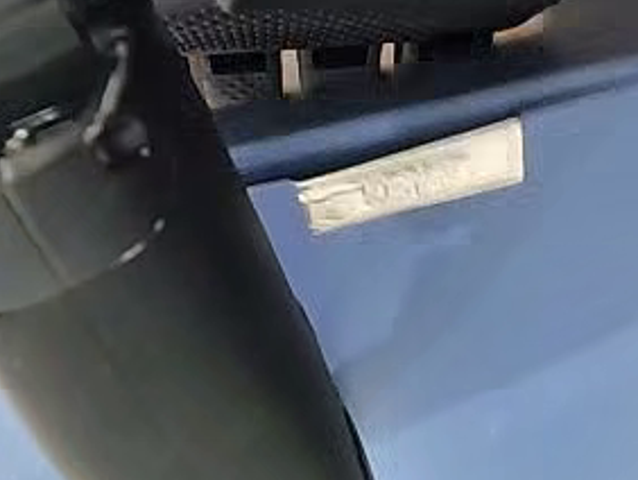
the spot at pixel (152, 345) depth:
0.065 metres
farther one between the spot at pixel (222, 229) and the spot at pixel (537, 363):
the spot at pixel (537, 363)
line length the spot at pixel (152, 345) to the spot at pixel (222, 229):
0.013 metres
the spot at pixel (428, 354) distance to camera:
0.130 metres
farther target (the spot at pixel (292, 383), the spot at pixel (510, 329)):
the spot at pixel (510, 329)
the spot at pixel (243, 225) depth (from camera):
0.070 metres
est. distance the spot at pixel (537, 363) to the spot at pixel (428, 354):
0.020 metres
